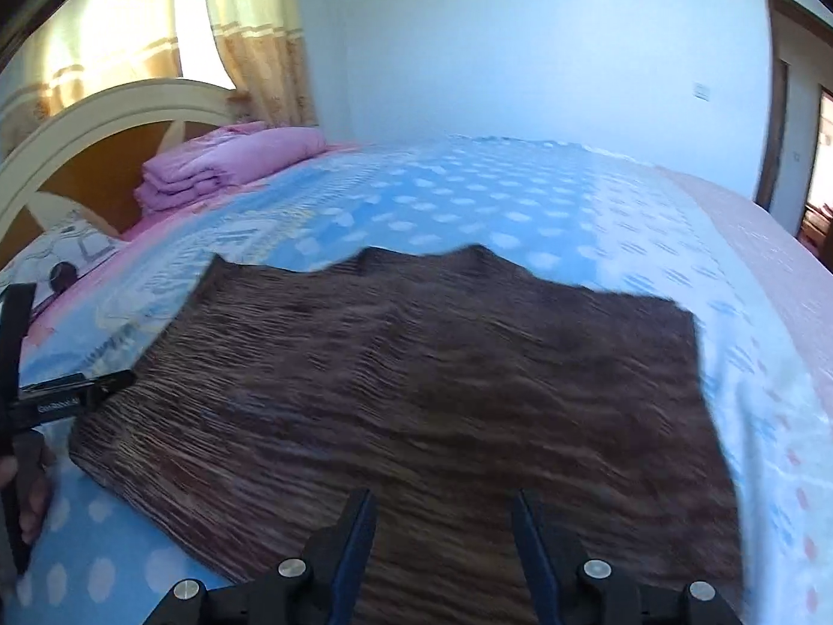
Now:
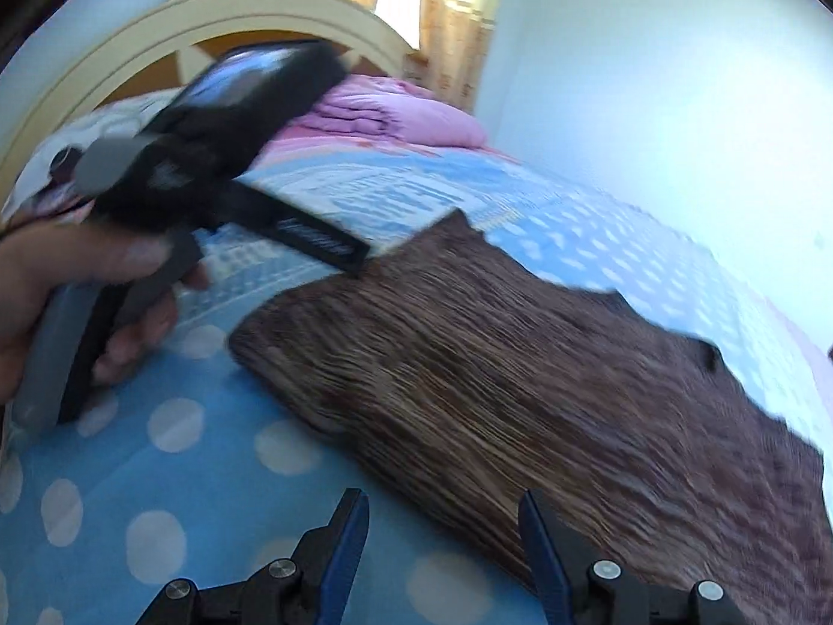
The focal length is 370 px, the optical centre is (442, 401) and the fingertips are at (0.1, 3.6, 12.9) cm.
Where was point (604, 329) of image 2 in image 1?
[325, 299]
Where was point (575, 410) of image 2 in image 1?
[252, 400]
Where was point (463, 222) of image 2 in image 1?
[221, 265]
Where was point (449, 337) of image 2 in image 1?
[178, 384]
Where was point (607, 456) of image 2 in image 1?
[272, 429]
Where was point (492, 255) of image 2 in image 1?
[241, 283]
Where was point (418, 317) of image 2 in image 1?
[162, 381]
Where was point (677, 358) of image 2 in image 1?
[414, 285]
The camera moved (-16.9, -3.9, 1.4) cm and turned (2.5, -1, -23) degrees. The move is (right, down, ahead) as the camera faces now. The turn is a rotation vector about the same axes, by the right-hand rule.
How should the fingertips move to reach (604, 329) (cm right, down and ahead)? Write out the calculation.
In image 1: (325, 299)
Lens distortion: too large to triangulate
Depth ≈ 25.3 cm
Right of the camera ≈ 12.1 cm
Down from the camera ≈ -5.4 cm
From the fingertips = (right, down, depth) - fingertips = (12.1, -5.4, 25.3) - (0.1, 3.6, 12.9) = (12.0, -9.0, 12.4) cm
Would closing now pinch that exact spot? no
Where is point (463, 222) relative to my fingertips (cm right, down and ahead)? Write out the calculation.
In image 1: (221, 265)
Lens distortion: too large to triangulate
Depth ≈ 30.5 cm
Right of the camera ≈ 1.9 cm
Down from the camera ≈ -16.2 cm
From the fingertips = (right, down, depth) - fingertips = (1.9, -16.2, 30.5) - (0.1, 3.6, 12.9) = (1.8, -19.8, 17.6) cm
Would closing now pinch that exact spot? no
